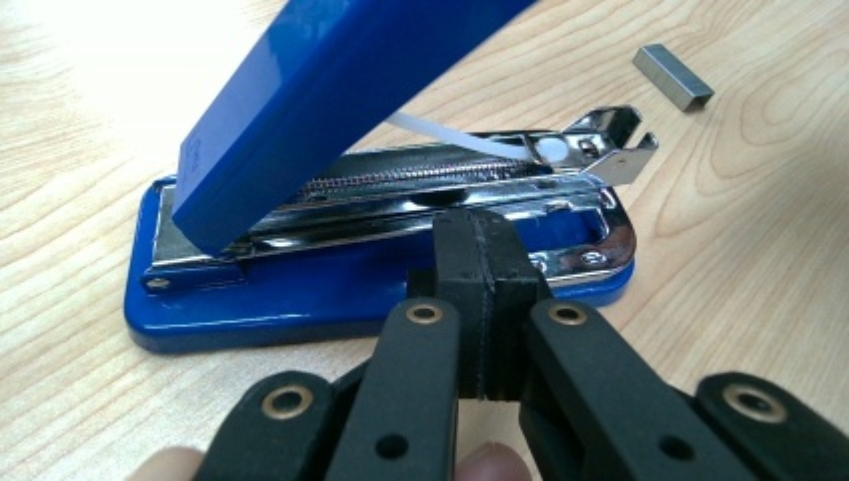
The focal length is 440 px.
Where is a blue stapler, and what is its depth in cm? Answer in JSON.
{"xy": [281, 243], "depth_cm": 10.0}
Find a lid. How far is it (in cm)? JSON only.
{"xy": [345, 55], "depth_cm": 6.0}
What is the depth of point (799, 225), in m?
0.15
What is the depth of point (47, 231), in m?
0.12
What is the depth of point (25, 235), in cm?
11.7
